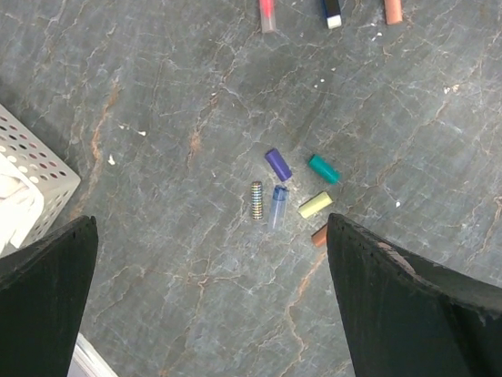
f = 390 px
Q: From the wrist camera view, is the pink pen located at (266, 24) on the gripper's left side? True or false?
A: false
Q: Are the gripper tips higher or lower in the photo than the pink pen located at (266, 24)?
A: lower
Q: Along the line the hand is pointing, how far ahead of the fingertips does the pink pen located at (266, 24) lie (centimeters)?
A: 24.7
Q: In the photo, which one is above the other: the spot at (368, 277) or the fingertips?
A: the fingertips
